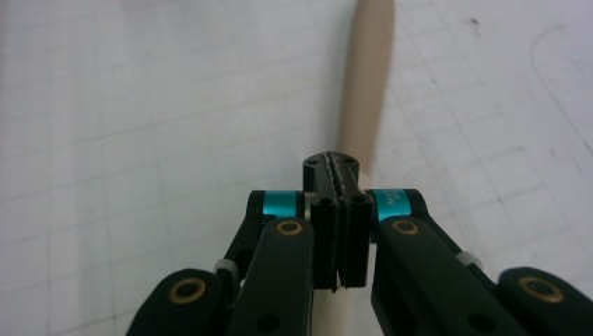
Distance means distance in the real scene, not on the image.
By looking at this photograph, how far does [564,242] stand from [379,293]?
0.11 meters

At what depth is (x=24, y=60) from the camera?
0.511 feet

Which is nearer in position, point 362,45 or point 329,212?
point 329,212

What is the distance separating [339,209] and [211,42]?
13.1 cm

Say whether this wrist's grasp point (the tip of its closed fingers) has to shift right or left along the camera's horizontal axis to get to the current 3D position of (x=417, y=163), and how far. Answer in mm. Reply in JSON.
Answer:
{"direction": "right", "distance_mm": 47}

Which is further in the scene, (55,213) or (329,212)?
(55,213)

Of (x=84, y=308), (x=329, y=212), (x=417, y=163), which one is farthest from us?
(x=417, y=163)

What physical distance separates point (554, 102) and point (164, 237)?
20.0cm

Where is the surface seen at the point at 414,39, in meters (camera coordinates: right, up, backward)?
(0.065, 0.071, -0.168)

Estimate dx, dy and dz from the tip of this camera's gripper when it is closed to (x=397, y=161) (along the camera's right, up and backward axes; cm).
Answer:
(3.8, 0.9, -2.8)

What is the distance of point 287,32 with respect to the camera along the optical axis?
16.7 centimetres

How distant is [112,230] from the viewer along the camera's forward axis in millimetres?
126

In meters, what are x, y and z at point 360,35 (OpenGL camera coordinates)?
(0.035, 0.072, -0.166)

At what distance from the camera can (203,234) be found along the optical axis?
0.414 feet

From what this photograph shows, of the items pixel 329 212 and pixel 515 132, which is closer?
pixel 329 212

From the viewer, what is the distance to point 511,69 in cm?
16.3

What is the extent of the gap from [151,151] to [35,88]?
0.235 ft

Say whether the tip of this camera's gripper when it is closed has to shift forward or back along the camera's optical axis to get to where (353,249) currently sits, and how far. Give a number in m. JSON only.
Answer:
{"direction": "back", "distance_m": 0.040}

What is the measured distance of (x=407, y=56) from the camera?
0.16 metres

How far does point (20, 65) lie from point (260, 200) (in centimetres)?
16.5

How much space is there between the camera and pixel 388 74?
15.8 centimetres

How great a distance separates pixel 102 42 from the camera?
161mm

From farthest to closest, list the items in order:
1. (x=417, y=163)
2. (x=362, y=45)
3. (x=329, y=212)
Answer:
(x=362, y=45) → (x=417, y=163) → (x=329, y=212)

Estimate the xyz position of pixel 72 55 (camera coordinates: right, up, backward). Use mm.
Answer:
(-118, 59, -158)

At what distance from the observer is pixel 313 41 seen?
16.6cm

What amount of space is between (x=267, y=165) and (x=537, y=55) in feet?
0.53

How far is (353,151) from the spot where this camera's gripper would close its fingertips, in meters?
0.04
